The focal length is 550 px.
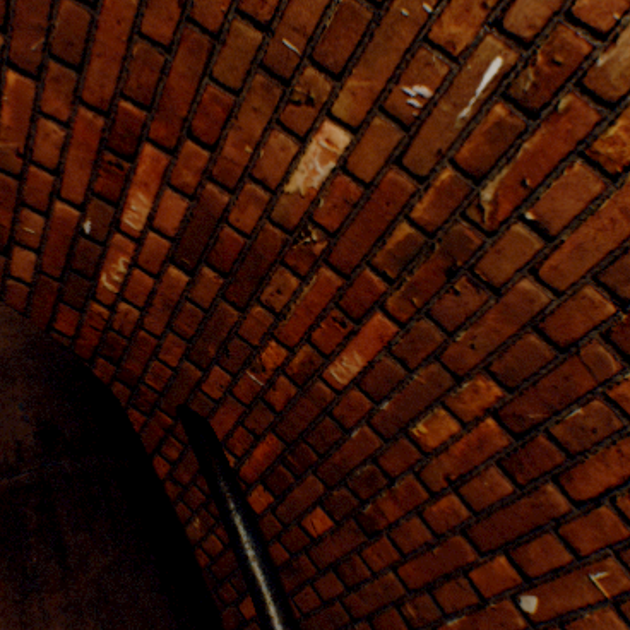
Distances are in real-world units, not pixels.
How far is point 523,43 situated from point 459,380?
736mm

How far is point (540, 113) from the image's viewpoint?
1079 millimetres

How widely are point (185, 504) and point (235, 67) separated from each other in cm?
170

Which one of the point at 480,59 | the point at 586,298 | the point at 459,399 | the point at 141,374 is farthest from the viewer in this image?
the point at 141,374

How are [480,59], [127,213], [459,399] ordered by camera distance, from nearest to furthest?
1. [480,59]
2. [459,399]
3. [127,213]

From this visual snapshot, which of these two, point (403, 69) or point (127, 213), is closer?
point (403, 69)

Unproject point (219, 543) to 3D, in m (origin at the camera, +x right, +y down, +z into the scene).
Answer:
(-0.40, 0.94, 2.21)

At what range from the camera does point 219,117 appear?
1307 mm

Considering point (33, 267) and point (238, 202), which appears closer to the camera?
point (238, 202)

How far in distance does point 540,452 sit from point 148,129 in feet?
4.03

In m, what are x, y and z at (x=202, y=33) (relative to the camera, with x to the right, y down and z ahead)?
(-0.26, -0.63, 1.20)

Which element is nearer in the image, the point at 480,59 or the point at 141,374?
the point at 480,59

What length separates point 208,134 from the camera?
4.40ft

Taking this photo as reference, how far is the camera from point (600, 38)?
993mm

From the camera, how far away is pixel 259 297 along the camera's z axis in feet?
5.12

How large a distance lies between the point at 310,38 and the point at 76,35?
1.84ft

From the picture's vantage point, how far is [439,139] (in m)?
1.18

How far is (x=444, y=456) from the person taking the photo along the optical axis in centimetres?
147

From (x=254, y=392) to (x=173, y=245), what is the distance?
54 centimetres

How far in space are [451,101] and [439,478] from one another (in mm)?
940

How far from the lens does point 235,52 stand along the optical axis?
3.98 ft

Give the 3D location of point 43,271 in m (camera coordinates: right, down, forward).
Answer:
(-0.89, -0.14, 1.72)

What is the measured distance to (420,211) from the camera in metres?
1.26
